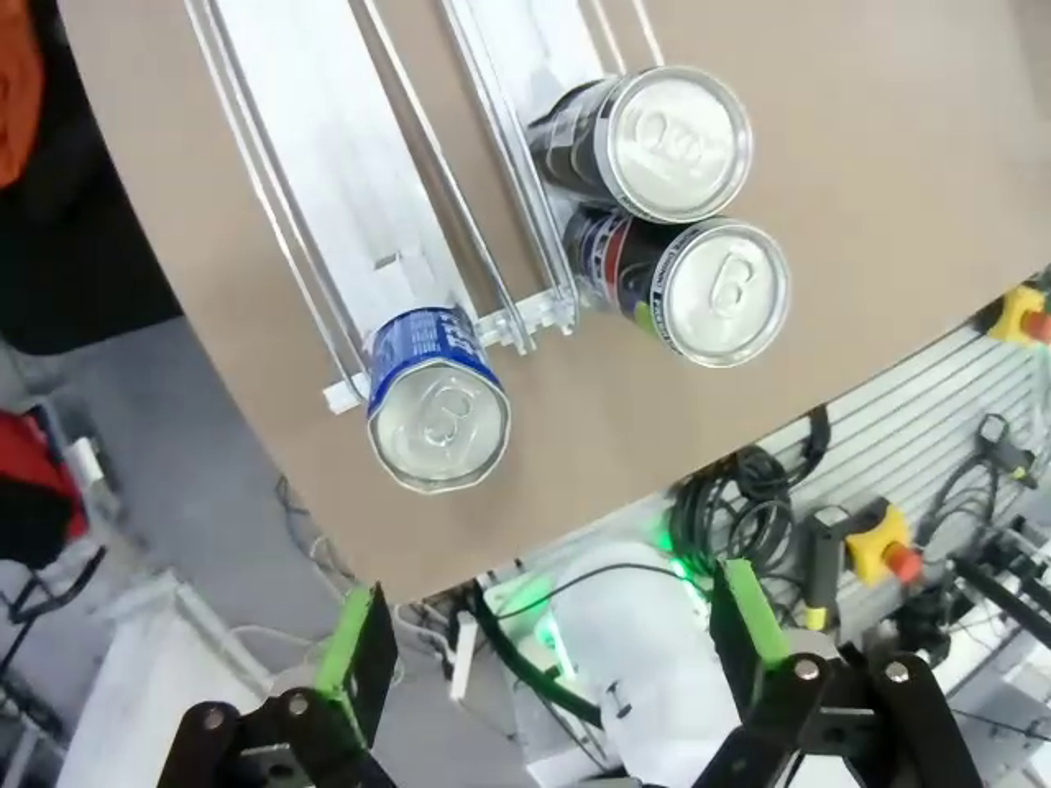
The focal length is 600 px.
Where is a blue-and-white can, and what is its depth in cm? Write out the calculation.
Position in the image: (439, 409)
Edges: (370, 400), (508, 400)
Span in pixels = 508 - 370 = 138 px
Real span: about 4.9 cm
Distance = focal length * real span / span in pixels = 600 * 4.9 / 138 = 21.3 cm
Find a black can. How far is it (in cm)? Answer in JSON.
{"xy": [651, 143], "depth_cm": 18.2}
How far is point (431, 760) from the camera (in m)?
1.773
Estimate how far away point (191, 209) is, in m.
0.284
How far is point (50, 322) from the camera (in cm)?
70.9
